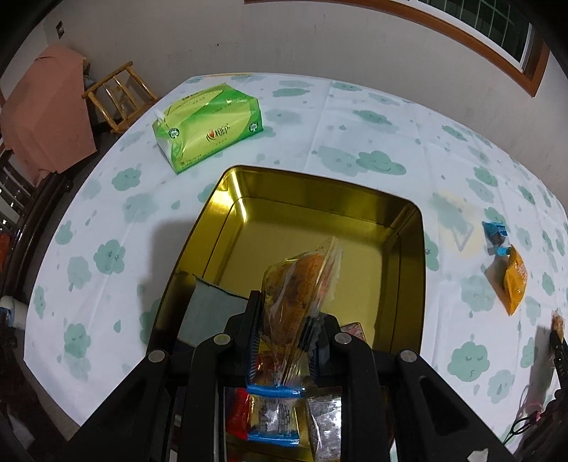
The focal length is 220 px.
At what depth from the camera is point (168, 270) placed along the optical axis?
195 millimetres

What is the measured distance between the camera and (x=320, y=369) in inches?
2.76

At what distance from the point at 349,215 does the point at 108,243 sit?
0.28m

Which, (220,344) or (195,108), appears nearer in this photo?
(220,344)

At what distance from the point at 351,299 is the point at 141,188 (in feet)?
0.95

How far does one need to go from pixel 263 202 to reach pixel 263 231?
1.16 inches

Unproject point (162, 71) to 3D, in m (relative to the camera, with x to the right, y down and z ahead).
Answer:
(-0.781, -1.103, 0.934)

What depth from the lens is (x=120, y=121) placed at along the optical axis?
999mm

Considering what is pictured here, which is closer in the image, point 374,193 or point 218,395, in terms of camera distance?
point 218,395

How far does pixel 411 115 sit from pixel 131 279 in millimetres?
512

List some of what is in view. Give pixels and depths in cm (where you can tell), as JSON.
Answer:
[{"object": "green tissue pack", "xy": [209, 124], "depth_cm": 23.0}, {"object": "gold tin box", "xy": [320, 188], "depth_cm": 18.4}, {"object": "wooden chair", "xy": [117, 94]}]

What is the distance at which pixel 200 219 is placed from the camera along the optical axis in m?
0.16

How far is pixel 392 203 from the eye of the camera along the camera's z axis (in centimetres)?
17.1

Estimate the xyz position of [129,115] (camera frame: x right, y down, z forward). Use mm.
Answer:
(-1025, -840, 1005)

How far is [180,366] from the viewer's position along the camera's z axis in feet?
0.22

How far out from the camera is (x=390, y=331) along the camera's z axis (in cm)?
16.3

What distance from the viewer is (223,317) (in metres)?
0.14
